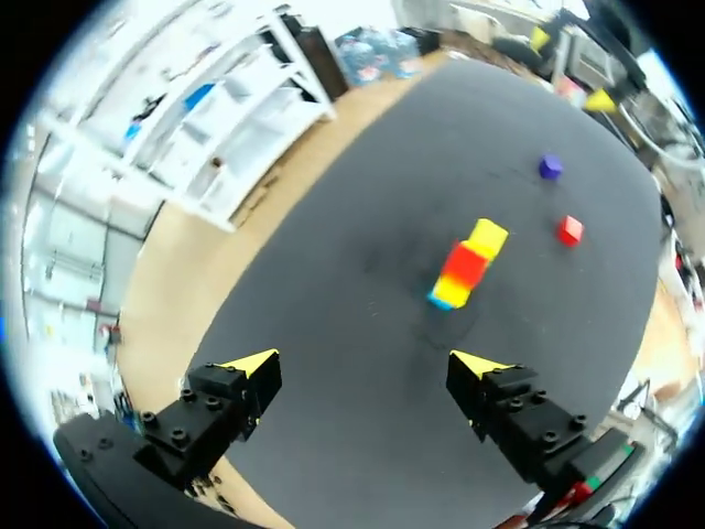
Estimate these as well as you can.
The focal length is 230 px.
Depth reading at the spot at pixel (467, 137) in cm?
Its depth is about 34 centimeters.

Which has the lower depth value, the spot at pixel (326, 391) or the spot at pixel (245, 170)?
The closer one is the spot at pixel (326, 391).

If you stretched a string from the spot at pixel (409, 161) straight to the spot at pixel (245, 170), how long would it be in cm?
Around 138 centimeters.

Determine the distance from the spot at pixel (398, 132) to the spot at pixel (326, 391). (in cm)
It comes to 46 centimeters.

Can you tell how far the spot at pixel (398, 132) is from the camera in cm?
38 centimeters, roughly.

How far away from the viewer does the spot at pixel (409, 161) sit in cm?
The depth is 36 centimeters.

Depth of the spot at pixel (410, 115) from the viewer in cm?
Looks like 38 centimeters.

